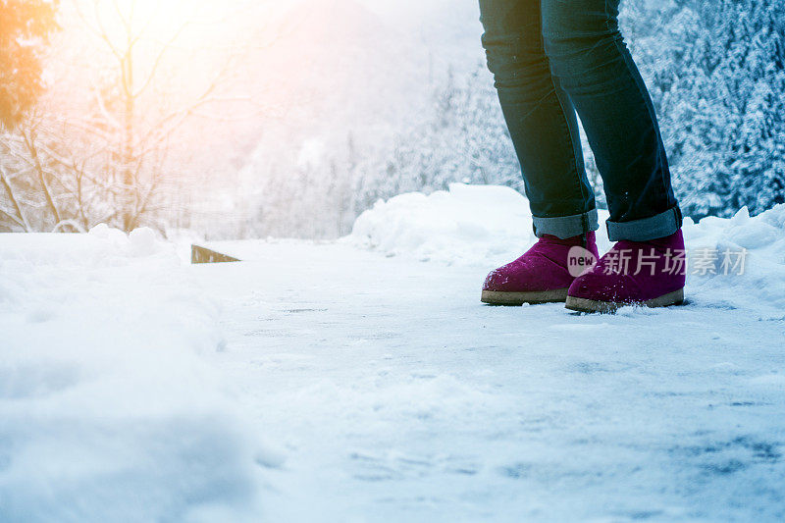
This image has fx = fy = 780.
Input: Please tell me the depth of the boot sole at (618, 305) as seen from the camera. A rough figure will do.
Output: 149 cm
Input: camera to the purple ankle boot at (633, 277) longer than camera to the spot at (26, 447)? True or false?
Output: True
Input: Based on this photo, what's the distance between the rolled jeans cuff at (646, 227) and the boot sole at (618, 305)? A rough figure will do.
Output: 18 cm
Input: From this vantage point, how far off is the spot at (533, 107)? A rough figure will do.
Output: 174 cm
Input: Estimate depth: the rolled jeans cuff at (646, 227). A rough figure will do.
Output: 154 cm
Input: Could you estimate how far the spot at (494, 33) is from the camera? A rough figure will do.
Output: 177 cm
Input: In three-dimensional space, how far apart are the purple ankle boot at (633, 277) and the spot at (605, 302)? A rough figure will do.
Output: 9 cm
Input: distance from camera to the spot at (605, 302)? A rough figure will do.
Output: 148 cm
